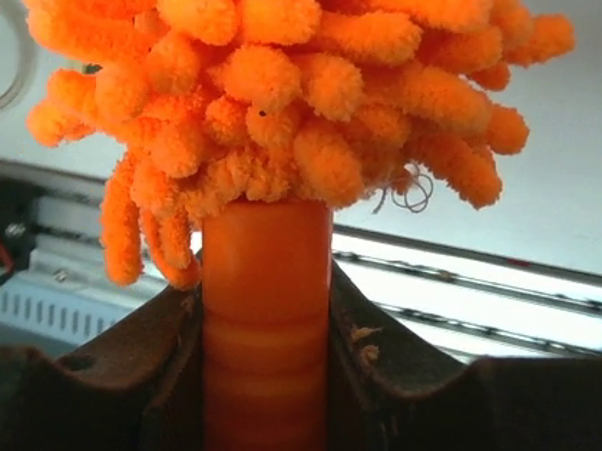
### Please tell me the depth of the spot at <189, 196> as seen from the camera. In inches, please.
Estimated at 3.8 inches.

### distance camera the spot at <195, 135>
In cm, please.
Roughly 8.9 centimeters.

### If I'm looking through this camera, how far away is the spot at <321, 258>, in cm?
Estimated at 10.8 centimeters.

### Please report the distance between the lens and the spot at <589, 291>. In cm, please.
That's 34.8 centimeters.

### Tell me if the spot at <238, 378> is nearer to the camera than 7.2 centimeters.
Nope

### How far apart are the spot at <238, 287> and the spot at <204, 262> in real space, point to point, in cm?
I get 1.0 centimeters.

